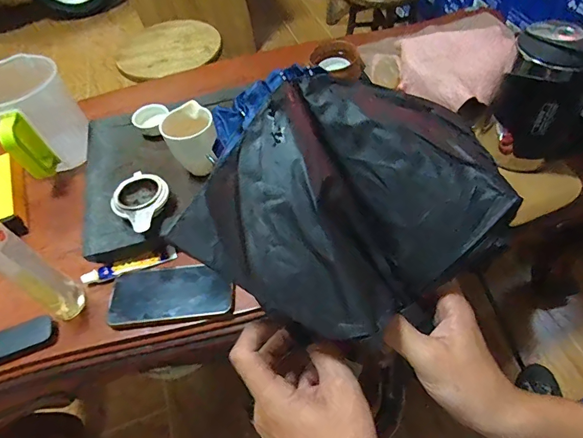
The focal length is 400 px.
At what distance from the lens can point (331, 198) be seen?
28.0cm

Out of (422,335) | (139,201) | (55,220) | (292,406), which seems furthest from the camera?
(55,220)

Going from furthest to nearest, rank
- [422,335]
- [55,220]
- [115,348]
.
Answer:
[55,220]
[115,348]
[422,335]

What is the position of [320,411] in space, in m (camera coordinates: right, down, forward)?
(0.020, 0.131, 0.273)

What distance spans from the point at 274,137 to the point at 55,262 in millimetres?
478

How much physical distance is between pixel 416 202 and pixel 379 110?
7.8 centimetres

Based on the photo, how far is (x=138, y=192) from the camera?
60.8 cm

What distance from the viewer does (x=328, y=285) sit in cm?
26.8

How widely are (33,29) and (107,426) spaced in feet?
6.224

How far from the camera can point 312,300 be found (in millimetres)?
269

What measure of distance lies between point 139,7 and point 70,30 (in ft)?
2.471

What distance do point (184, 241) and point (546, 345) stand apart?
2.991 feet

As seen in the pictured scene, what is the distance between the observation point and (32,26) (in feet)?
6.524

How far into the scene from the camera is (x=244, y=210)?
276mm

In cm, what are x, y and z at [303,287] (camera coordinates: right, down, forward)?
(0.9, 4.6, 27.0)

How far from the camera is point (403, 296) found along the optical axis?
326mm

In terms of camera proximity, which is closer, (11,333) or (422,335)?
(422,335)

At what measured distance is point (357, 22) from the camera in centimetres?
153.4

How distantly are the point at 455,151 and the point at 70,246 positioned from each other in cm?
57.8

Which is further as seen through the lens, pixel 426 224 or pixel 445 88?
pixel 445 88

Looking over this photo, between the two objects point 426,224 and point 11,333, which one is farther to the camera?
point 11,333

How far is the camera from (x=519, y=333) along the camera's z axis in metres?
0.991

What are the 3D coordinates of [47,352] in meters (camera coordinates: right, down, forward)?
(-0.299, 0.164, 0.528)
